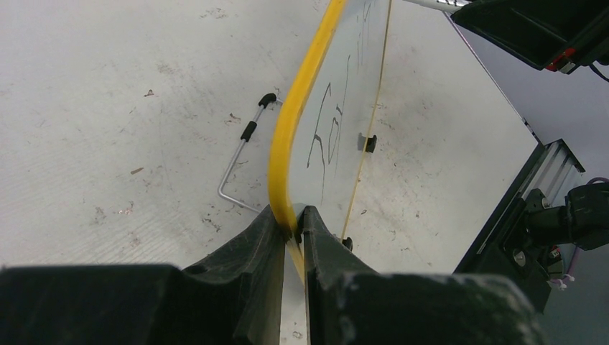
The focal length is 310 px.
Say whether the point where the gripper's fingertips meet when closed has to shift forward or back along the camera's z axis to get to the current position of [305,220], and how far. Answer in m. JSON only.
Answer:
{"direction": "back", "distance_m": 0.029}

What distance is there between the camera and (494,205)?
0.544 metres

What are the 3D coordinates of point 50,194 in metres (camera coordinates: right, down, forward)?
(-0.227, 0.016, 0.277)

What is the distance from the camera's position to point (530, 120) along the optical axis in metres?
0.742

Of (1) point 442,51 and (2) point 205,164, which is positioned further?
(1) point 442,51

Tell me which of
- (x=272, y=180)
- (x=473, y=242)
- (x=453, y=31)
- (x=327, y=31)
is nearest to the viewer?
(x=272, y=180)

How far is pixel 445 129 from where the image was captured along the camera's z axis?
55.2 cm

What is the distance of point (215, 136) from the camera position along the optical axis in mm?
362

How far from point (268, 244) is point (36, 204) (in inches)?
11.11

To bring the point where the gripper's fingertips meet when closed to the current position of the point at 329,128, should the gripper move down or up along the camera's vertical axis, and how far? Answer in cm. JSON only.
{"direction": "up", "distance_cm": 4.1}

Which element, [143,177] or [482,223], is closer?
[143,177]

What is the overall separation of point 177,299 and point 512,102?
0.907 metres

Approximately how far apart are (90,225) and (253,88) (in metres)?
0.240

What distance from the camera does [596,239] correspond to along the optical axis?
1.480 ft

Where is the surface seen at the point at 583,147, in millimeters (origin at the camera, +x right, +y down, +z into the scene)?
(637, -65, 696)

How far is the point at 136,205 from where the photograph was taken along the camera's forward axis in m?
0.304

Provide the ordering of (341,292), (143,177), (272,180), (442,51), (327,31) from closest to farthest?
(341,292) → (272,180) → (327,31) → (143,177) → (442,51)

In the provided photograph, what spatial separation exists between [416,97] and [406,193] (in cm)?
19.0

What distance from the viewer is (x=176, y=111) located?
13.84 inches

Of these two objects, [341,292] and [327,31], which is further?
[327,31]

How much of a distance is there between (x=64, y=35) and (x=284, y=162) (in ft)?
1.207

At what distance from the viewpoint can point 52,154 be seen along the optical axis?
11.30 inches

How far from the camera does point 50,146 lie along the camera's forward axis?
0.946 feet

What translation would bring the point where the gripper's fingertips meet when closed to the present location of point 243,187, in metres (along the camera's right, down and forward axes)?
(-0.063, -0.004, 0.207)

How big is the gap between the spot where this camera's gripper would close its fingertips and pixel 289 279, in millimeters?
219

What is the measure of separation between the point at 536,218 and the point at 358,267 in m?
0.602

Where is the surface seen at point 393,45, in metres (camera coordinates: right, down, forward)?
(0.167, -0.239, 0.566)
